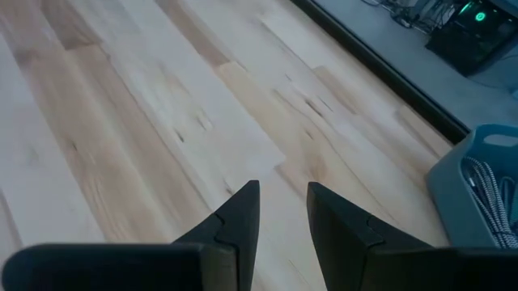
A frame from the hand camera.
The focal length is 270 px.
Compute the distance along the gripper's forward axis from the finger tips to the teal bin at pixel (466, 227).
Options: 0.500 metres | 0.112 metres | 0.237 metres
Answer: 0.112 metres
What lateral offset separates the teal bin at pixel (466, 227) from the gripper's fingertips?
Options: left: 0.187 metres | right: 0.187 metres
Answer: right: 0.187 metres
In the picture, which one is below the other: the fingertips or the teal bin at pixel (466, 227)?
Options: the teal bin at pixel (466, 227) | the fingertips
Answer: the teal bin at pixel (466, 227)
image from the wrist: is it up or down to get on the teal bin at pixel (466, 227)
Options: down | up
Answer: down
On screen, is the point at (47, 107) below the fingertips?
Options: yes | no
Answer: no
